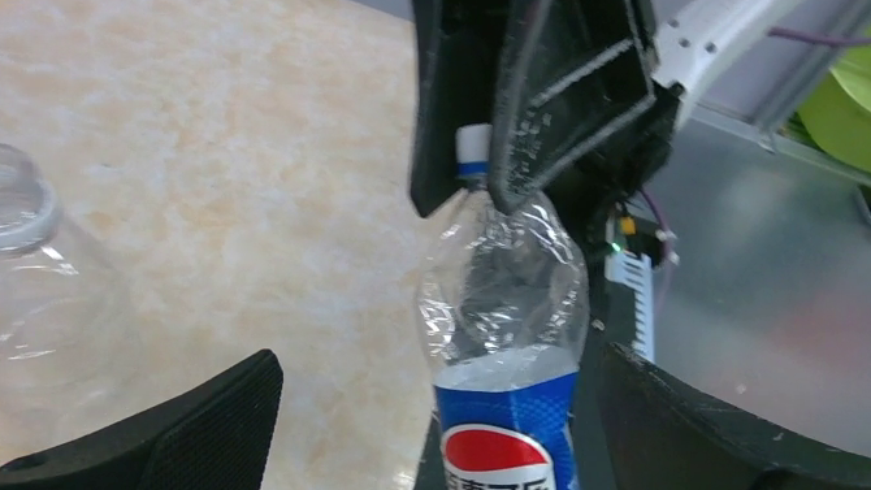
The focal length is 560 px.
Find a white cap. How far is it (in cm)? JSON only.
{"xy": [473, 134], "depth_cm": 20.0}
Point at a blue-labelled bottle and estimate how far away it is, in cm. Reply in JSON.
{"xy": [501, 296], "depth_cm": 19.5}
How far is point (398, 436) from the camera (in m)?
0.376
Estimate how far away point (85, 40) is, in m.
0.523
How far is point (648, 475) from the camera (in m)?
0.113
